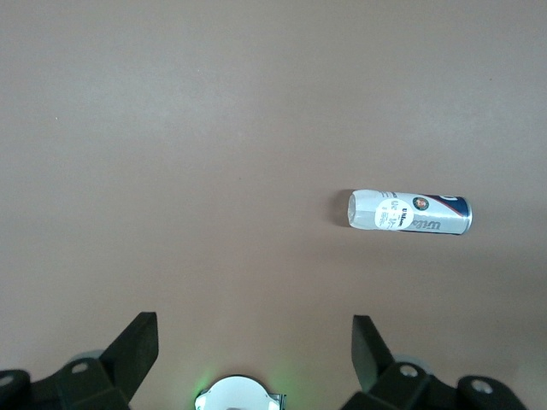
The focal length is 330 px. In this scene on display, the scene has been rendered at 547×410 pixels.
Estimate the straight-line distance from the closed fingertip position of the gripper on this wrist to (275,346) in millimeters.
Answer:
607

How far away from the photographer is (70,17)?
1.956 feet

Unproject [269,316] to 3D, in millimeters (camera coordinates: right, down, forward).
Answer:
(-14, 231, 708)

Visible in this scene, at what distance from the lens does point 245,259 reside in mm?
684

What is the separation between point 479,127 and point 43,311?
974 millimetres

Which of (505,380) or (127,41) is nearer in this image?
(127,41)

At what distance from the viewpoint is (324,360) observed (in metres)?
0.73

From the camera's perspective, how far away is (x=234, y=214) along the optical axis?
666mm

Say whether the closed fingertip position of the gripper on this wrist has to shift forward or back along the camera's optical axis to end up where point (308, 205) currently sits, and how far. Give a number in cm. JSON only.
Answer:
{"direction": "forward", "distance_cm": 50.0}

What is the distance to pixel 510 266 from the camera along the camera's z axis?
0.69 meters

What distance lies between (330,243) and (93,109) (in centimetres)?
53.0

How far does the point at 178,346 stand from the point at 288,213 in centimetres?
38.2

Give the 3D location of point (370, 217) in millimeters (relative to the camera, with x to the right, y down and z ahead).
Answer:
(170, 16, 597)

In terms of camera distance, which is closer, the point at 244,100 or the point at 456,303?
the point at 244,100

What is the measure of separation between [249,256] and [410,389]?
1.957 ft

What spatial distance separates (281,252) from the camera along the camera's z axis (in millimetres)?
681

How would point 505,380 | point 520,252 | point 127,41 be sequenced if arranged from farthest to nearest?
point 505,380 → point 520,252 → point 127,41

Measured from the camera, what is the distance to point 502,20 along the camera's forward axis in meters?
0.60

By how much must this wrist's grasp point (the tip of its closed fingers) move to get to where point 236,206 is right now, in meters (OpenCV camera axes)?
(-0.069, -0.067, 0.499)

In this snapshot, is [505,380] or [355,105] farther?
[505,380]

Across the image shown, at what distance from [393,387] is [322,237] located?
58.3cm

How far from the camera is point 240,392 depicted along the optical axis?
2.331ft

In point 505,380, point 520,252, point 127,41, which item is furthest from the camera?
point 505,380

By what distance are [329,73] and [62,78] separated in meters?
0.50

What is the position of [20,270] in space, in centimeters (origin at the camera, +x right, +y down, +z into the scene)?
(-53.5, 12.9, 68.6)

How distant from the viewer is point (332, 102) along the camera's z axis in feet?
2.06

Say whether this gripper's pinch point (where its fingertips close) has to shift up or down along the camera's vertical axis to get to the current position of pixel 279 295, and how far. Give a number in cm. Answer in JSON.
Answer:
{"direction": "down", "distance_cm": 12.0}
